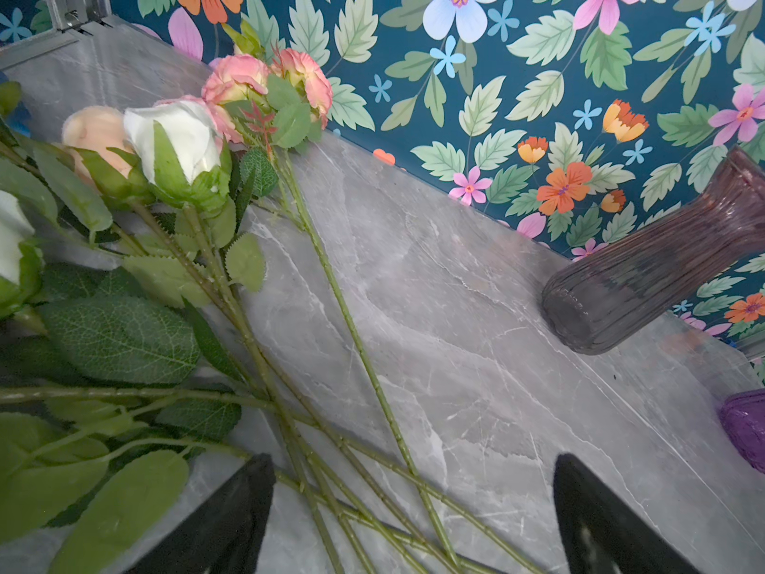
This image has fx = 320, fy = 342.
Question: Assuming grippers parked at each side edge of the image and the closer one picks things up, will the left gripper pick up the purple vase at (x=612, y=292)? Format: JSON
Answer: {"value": "no"}

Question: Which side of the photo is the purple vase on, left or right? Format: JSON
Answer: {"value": "right"}

